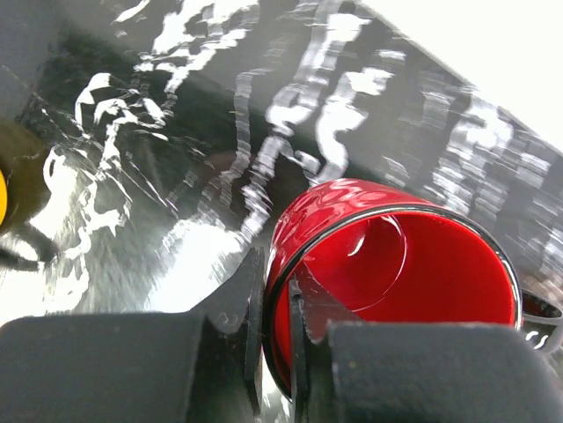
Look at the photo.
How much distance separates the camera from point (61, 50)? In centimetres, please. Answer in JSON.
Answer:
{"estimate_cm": 19.1}
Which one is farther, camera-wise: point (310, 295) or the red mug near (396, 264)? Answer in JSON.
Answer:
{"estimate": "red mug near (396, 264)"}
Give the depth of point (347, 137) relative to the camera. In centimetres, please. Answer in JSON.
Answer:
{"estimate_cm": 26.2}
